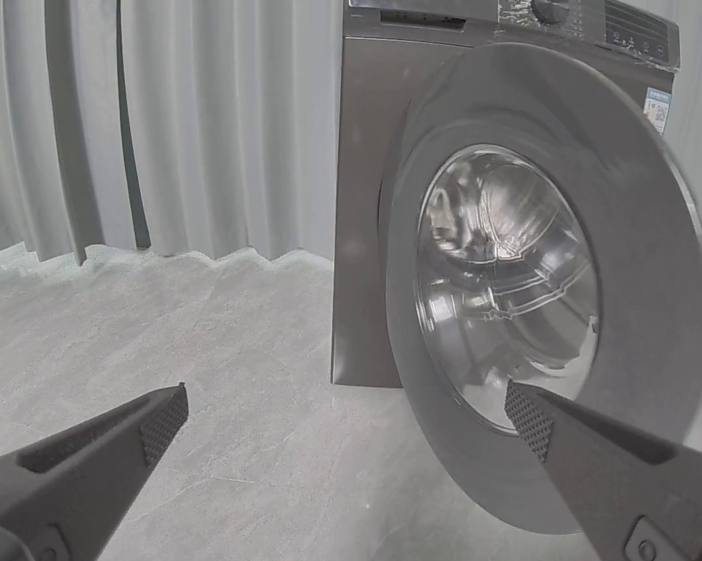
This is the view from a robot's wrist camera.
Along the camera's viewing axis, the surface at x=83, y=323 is eighty-seven centimetres out.
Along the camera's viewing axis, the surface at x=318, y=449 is sixty-seven centimetres out.
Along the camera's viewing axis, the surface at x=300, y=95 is ninety-two centimetres out.
